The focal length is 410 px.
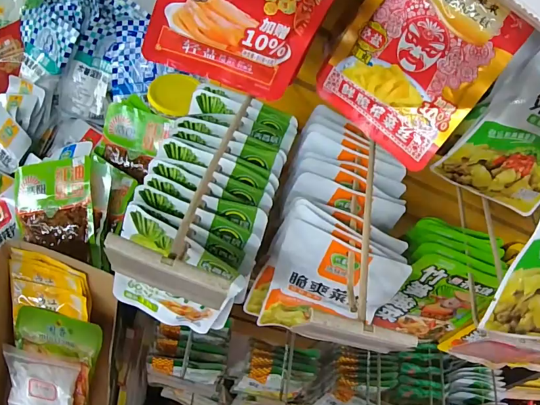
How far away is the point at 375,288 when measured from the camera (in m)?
0.348

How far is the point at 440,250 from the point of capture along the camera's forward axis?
14.11 inches

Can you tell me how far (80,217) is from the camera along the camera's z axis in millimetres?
533

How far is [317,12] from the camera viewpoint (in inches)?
9.54

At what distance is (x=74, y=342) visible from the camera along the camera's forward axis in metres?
0.474

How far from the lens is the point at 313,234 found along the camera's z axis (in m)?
0.337

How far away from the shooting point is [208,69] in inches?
11.21

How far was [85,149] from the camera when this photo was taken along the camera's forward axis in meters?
0.621
